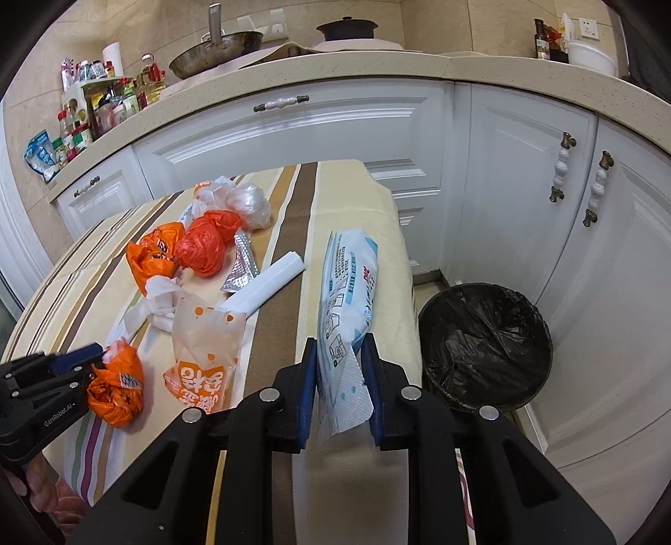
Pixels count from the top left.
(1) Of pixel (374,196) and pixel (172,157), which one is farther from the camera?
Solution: pixel (172,157)
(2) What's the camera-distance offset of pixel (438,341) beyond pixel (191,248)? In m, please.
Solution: 0.291
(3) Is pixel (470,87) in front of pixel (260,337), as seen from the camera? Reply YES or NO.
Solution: NO.
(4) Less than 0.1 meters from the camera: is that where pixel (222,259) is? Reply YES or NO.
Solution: NO.
